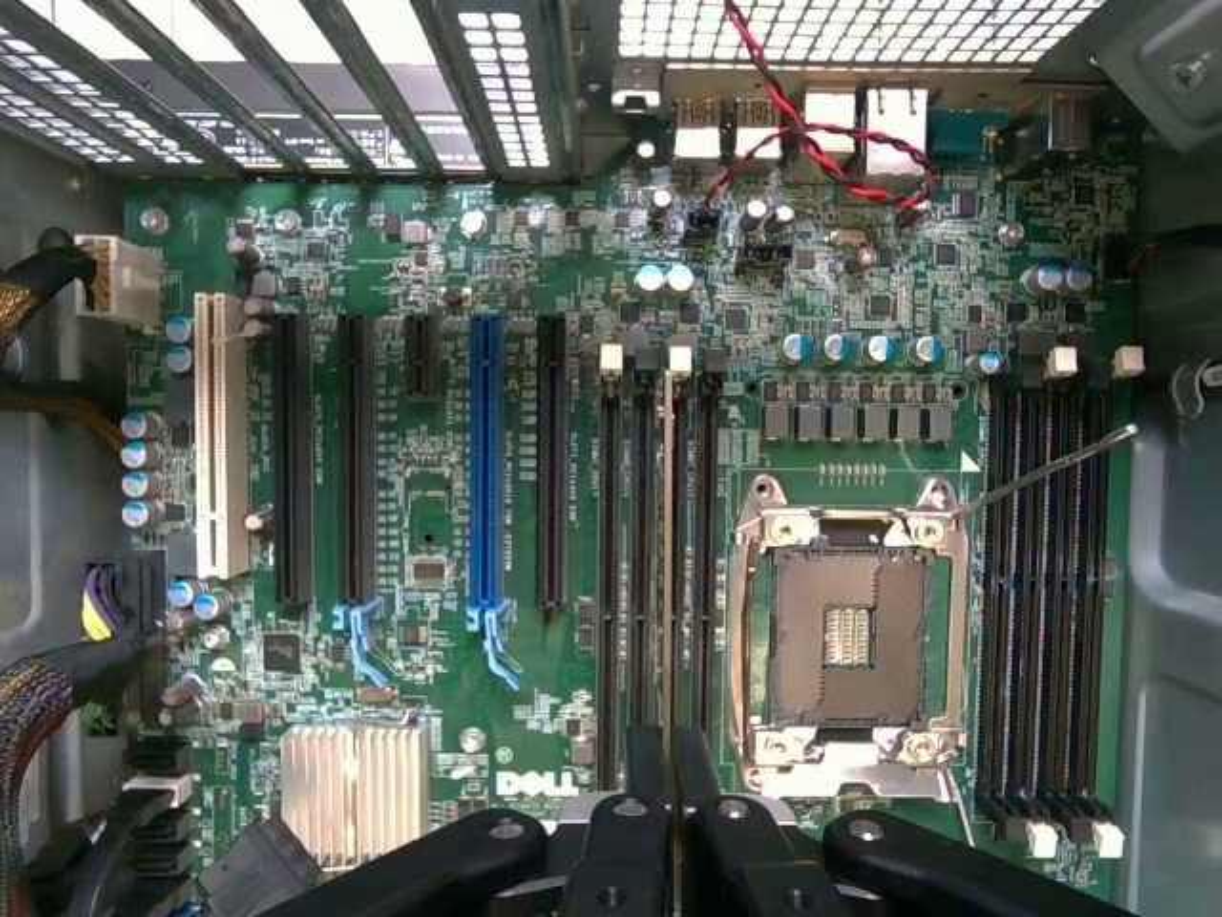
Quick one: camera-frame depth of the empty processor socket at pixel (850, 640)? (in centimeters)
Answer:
24.4 centimeters
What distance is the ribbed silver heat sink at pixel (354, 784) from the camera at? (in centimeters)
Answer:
23.9 centimeters
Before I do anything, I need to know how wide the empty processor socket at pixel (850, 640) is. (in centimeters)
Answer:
4.9 centimeters
